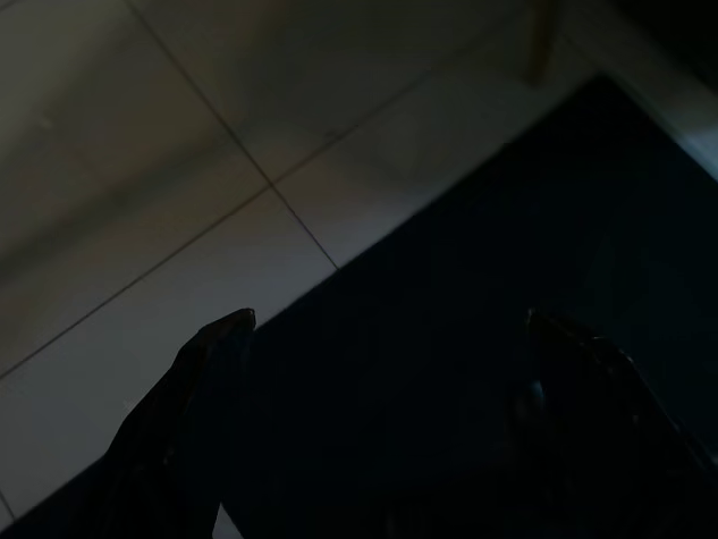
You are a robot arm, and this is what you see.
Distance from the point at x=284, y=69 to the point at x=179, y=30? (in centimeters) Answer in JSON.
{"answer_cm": 19.5}
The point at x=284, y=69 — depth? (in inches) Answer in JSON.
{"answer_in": 29.8}
